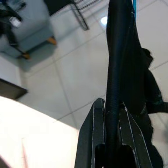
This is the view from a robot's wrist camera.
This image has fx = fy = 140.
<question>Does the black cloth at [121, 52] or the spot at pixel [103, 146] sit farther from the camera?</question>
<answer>Farther: the black cloth at [121, 52]</answer>
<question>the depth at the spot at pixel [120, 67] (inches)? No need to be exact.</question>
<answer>The spot at pixel [120, 67] sits about 3in away.</answer>
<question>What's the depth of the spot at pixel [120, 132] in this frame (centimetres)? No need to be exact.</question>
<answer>Looks like 7cm.</answer>
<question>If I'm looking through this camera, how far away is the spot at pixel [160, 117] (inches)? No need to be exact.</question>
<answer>I'd say 33in.</answer>
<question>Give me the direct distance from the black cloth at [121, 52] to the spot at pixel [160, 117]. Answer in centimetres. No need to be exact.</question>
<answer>I get 91cm.</answer>
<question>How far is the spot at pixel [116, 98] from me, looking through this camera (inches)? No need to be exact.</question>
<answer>Close to 3in.</answer>
